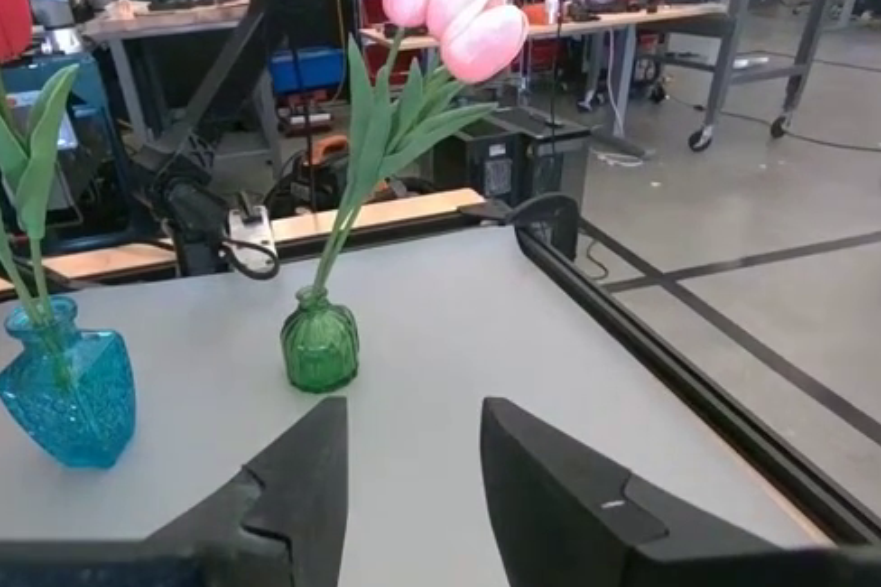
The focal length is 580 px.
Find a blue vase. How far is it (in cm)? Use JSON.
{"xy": [65, 389], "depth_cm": 38.6}
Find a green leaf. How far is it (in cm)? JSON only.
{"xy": [6, 150], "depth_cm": 27.9}
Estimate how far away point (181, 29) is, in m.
2.316
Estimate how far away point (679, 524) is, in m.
0.063
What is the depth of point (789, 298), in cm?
205.0
